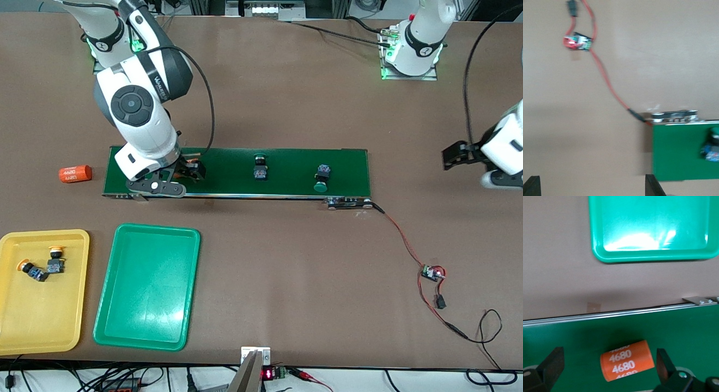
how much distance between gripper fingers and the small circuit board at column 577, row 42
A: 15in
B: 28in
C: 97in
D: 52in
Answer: A
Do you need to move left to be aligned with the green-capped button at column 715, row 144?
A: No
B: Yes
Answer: A
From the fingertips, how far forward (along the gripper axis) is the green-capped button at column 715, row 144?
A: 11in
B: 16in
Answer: A
